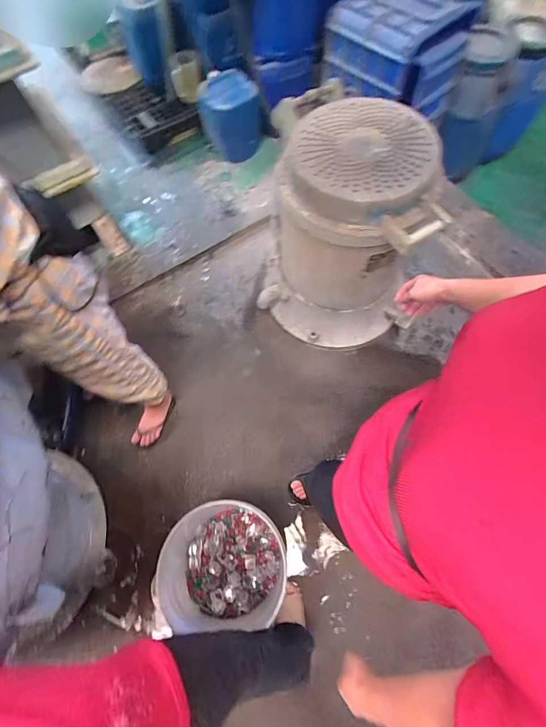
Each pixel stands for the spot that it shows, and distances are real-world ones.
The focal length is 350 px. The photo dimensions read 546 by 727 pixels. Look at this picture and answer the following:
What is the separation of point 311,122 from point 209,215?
2.906 feet

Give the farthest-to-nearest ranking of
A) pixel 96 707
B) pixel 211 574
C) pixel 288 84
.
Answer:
pixel 288 84 → pixel 211 574 → pixel 96 707

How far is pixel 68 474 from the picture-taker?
1.208 meters

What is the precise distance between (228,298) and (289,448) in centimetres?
75.3

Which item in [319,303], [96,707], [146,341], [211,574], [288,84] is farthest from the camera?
[288,84]

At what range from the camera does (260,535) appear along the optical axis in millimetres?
1108

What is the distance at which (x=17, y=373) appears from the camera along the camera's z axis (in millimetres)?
772

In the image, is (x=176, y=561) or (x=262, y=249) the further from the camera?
(x=262, y=249)

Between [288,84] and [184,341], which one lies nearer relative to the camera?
[184,341]

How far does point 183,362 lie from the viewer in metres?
1.485

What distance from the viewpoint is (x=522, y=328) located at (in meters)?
0.270

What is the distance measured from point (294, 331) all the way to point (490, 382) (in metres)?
1.249

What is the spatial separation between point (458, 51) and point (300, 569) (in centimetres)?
222.7

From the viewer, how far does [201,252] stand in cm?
171.4

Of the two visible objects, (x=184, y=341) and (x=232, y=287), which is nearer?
(x=184, y=341)

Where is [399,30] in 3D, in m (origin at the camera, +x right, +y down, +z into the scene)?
(0.519, -1.372, 1.436)

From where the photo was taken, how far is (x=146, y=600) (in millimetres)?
1196

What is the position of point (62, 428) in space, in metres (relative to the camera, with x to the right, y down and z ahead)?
(-0.807, 0.249, 1.340)

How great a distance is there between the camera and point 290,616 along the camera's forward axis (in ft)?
3.614

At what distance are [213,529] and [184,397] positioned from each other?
525 mm

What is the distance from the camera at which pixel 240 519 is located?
1127 millimetres

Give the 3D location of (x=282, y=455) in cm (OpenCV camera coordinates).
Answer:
(3.7, 36.3, 137.3)

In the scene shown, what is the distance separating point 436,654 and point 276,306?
1319 mm
